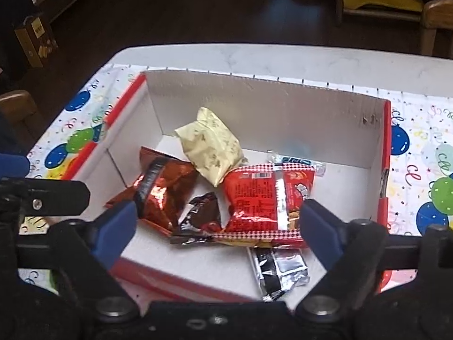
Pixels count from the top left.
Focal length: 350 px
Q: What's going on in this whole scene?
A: An open box with a pale interior and red edges sits on a table, with a handful of shiny packets inside. Under it is a white cloth printed with colourful balloons. Dark gripper parts with blue pads reach in from the bottom of the view, and a dark floor is visible behind the table.
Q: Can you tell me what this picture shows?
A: A gripper is positioned over an open box holding several colourful packets on a table.
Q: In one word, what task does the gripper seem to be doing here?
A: Picking
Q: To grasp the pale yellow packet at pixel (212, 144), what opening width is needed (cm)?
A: 6.8 cm
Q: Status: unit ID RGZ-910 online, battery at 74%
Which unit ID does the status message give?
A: RGZ-910
